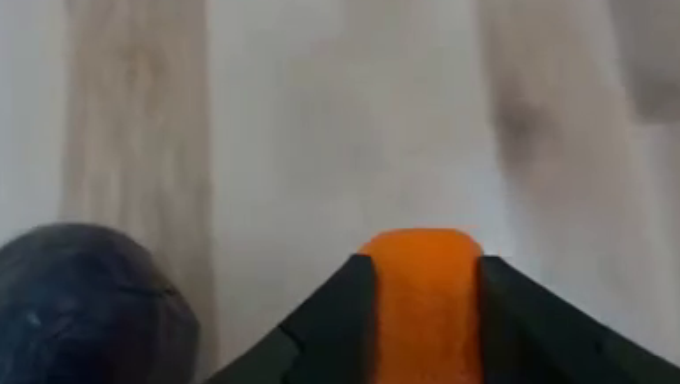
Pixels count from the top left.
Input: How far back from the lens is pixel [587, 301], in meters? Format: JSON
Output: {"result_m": 0.16}
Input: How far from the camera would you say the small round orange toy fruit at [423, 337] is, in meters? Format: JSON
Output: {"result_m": 0.09}
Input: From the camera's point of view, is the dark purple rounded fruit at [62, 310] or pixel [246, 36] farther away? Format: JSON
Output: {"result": "pixel [246, 36]"}
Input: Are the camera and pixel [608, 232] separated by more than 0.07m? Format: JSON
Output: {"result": true}
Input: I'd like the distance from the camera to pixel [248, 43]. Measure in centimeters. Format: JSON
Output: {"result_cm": 19}
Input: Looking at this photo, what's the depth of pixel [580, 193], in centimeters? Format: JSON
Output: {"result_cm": 17}
